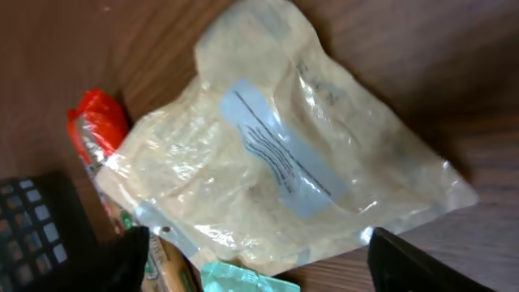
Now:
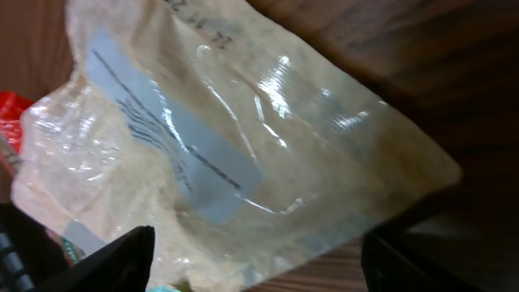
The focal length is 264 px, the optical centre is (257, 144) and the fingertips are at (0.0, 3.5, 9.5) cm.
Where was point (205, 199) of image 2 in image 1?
[300, 199]
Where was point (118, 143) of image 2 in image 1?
[222, 151]
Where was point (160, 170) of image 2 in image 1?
[256, 174]
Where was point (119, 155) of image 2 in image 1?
[217, 158]
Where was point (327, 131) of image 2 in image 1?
[395, 165]
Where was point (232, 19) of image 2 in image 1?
[340, 85]
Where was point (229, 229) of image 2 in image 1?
[309, 222]
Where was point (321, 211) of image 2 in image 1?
[380, 215]
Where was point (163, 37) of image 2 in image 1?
[293, 92]
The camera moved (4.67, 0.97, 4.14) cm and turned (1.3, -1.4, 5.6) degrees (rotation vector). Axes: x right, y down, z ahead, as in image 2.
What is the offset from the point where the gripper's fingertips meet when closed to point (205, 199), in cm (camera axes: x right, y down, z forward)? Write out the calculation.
Same point in image 1: (300, 199)
Lens distortion: small
With the camera's turn undone = (300, 199) rotated by (-1.3, 1.4, -5.6) degrees = (312, 201)
Shift in x = 312 - 205 = 107 px
Pixels from centre = 312 - 257 = 55 px
Depth = (focal length · move right - pixels from centre · move ahead) / shift = (264 · 4.67 - 55 · 4.14) / 107 = (1232.88 - 227.7) / 107 = 1005.18 / 107 = 9.4 cm
Right of the camera = (x - centre x) · depth / focal length = (205 - 257) · 9.4 / 264 = -1.9 cm
Down from the camera = (y - centre y) · depth / focal length = (199 - 144) · 9.4 / 264 = 2.0 cm
From the fingertips = (right, down, depth) - fingertips = (-1.9, 2.0, 9.4) - (0.0, 3.5, 9.5) = (-1.9, -1.5, -0.1) cm
Between the fingers? maybe
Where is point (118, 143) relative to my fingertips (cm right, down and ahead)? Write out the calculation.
Same point in image 1: (222, 151)
Lens distortion: small
With the camera's turn undone = (222, 151) rotated by (-1.3, 1.4, -5.6) degrees = (230, 160)
Shift in x = 230 - 118 = 112 px
Pixels from centre = 230 - 257 = -27 px
Depth = (focal length · move right - pixels from centre · move ahead) / shift = (264 · 4.67 - (-27) · 4.14) / 112 = (1232.88 - (-111.78)) / 112 = 1344.66 / 112 = 12.0 cm
Right of the camera = (x - centre x) · depth / focal length = (118 - 257) · 12.0 / 264 = -6.3 cm
Down from the camera = (y - centre y) · depth / focal length = (143 - 144) · 12.0 / 264 = 0.0 cm
From the fingertips = (right, down, depth) - fingertips = (-6.3, 0.0, 12.0) - (0.0, 3.5, 9.5) = (-6.3, -3.5, 2.5) cm
Between the fingers? no
